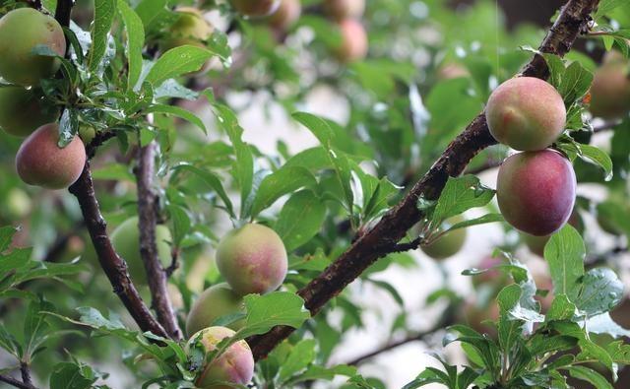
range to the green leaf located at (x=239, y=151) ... 0.736 meters.
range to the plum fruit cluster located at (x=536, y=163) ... 0.627 meters.
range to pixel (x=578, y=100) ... 0.647 meters.
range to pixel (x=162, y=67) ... 0.680 meters.
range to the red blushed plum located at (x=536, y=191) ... 0.620 meters.
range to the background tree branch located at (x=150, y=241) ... 0.771 meters.
